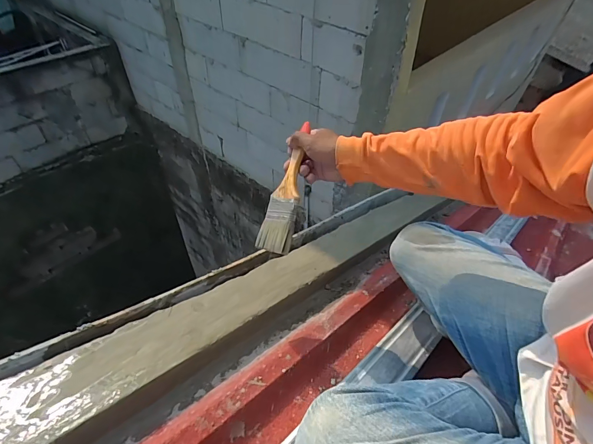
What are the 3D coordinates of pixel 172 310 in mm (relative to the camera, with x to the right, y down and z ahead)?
(-190, 135, 516)

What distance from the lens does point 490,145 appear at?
382 mm

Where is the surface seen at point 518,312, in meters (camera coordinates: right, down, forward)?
(0.298, 0.122, 0.453)

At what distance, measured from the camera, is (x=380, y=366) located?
1.798 ft

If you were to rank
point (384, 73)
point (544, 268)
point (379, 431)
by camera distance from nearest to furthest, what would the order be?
1. point (379, 431)
2. point (544, 268)
3. point (384, 73)

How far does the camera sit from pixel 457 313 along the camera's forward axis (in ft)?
1.666

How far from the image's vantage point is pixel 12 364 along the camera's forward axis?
0.401 m

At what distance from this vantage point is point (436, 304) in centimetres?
53.6

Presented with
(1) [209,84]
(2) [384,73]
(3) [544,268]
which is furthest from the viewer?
(1) [209,84]

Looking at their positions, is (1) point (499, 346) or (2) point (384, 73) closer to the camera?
(1) point (499, 346)

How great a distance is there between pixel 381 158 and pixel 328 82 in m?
1.475

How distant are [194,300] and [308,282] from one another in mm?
207

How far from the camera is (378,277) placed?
754 millimetres

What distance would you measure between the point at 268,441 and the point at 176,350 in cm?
17.0

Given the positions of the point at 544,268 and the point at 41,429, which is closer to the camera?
the point at 41,429

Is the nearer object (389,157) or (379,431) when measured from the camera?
(379,431)

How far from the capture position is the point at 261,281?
0.614 meters

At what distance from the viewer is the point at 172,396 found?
17.87 inches

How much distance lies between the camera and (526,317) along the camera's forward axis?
0.447 m

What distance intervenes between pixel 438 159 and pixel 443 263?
0.637 ft

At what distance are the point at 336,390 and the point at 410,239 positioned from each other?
30.2 centimetres

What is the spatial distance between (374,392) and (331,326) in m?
0.208

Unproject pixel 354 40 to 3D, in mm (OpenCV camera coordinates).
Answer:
(266, -837, 1560)
